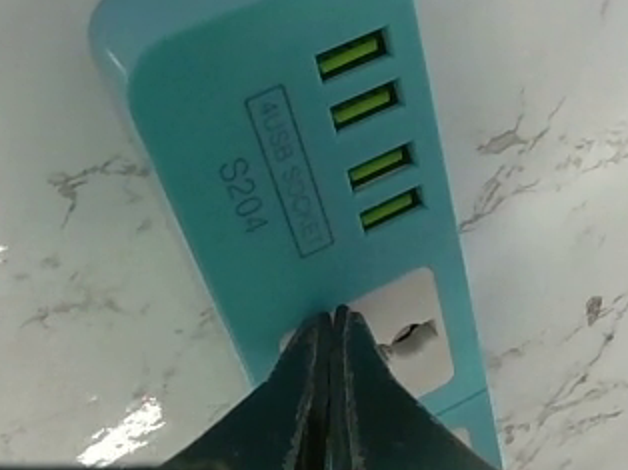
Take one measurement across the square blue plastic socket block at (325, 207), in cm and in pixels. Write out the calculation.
Real size: about 4.8 cm
Edges: (185, 236), (447, 183)
Size in pixels = sqrt((447 - 185)^2 + (236 - 183)^2) = 267 px
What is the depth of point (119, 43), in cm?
11.8
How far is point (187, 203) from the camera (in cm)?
12.4
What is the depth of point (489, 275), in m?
0.207
